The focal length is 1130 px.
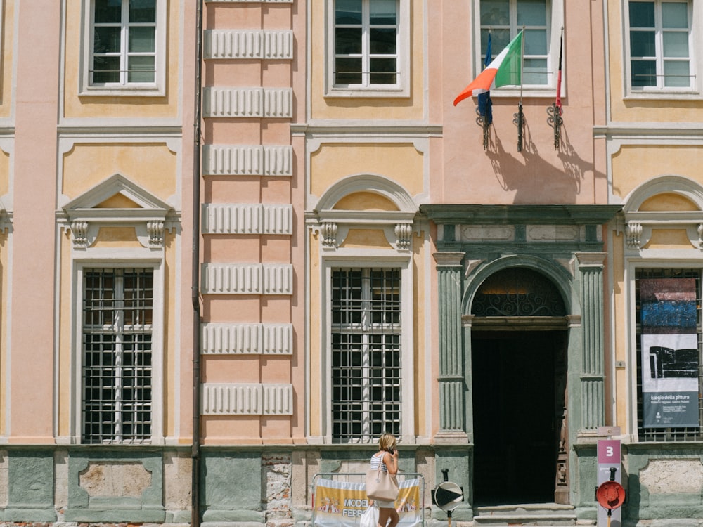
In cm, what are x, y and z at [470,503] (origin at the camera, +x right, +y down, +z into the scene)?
(192, 387, 1814)

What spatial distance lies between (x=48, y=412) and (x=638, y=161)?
34.6 feet

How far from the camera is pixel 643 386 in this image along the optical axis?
61.2 feet

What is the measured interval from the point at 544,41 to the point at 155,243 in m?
7.38

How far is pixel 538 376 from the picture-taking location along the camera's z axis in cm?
2128

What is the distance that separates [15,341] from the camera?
18.3 meters

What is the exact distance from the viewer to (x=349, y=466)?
18.2 m

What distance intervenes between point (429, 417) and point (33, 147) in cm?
786

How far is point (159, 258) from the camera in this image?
18375 mm

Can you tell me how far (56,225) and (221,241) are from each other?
8.98 feet

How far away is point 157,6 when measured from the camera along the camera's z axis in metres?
18.8

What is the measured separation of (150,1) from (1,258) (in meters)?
4.94

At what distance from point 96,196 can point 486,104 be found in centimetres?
655

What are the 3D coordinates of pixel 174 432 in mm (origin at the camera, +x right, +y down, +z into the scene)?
(-2854, 2729, 18172)

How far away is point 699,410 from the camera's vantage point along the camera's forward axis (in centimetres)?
1872

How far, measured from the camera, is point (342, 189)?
1853 centimetres

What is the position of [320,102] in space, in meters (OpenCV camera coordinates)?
(-0.52, -2.66, 18.64)

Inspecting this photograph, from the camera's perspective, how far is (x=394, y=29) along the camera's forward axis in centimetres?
1895
